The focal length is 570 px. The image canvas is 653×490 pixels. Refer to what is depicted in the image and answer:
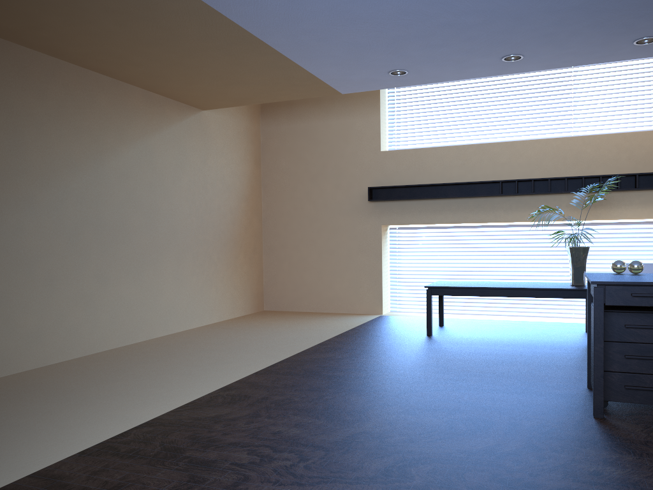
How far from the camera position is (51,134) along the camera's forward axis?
5569 millimetres

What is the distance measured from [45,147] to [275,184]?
4367 mm

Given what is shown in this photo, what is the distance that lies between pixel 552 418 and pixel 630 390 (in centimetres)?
58

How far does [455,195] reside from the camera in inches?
327

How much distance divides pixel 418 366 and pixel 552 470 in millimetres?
2385

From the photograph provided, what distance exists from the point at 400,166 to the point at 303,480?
6.48m

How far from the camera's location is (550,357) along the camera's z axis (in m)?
5.51

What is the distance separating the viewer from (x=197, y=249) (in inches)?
308

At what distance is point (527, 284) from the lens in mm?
6795

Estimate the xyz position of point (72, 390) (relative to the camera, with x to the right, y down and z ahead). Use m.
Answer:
(-2.05, 1.05, 4.55)

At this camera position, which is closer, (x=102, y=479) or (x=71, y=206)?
(x=102, y=479)

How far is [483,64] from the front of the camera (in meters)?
6.02

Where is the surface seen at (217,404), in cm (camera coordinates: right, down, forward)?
(-79, 105, 410)

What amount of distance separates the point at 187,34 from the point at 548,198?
5.29 meters

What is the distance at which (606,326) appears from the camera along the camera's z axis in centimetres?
381

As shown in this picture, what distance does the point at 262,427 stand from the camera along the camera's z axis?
3576 mm

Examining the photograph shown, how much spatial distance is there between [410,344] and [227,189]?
3859 millimetres

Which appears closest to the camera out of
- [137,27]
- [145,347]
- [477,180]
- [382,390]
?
[382,390]

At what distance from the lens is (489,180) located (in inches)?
321

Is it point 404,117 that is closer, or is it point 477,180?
point 477,180

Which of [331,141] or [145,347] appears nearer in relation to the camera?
[145,347]

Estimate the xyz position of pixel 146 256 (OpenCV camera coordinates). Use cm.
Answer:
(-218, -5, 685)

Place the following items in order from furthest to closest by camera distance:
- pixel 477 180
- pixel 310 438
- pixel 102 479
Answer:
1. pixel 477 180
2. pixel 310 438
3. pixel 102 479
